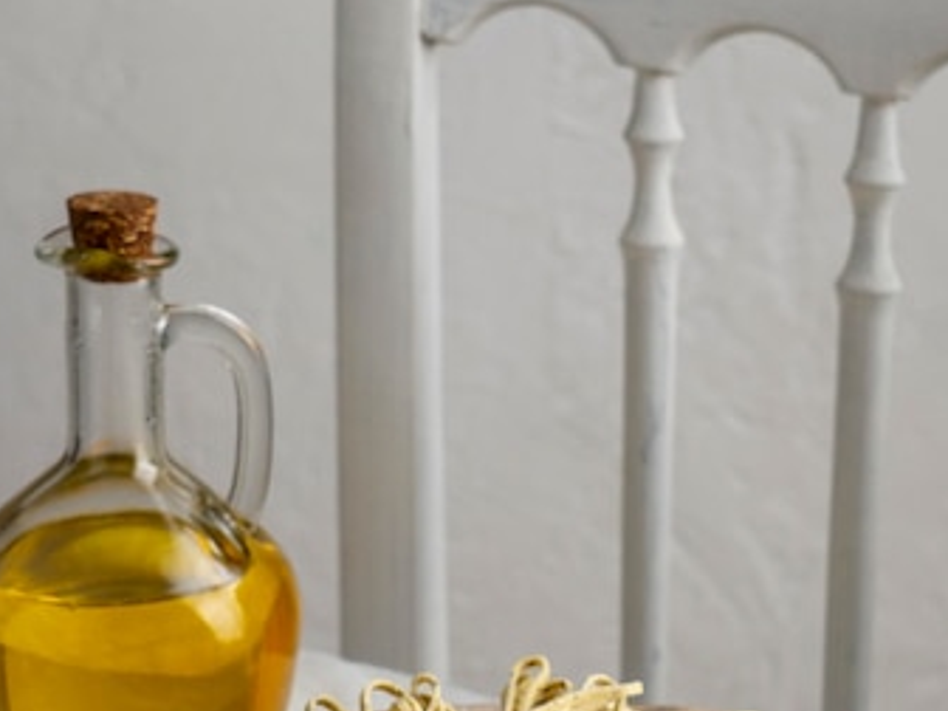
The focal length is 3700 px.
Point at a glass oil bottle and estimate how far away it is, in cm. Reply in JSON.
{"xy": [125, 543], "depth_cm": 108.6}
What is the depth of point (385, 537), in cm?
133.7
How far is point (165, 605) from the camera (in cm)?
107.8
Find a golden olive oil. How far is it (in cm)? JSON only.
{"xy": [117, 644], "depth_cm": 107.6}
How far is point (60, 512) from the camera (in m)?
1.088
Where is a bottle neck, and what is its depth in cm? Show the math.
Position in the image: (114, 371)
Edges: (108, 283), (119, 455)
Span in the image = sqrt((119 - 108)^2 + (455 - 283)^2) = 172 px
Real span ≈ 5.1 cm
Depth = focal length * real span / span in the image = 3700 * 5.1 / 172 = 109.7 cm
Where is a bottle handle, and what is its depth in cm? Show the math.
Position in the image: (246, 387)
Edges: (204, 303), (258, 514)
Span in the image = sqrt((258 - 204)^2 + (514 - 303)^2) = 218 px
Real span ≈ 6.7 cm
Depth = focal length * real span / span in the image = 3700 * 6.7 / 218 = 113.7 cm
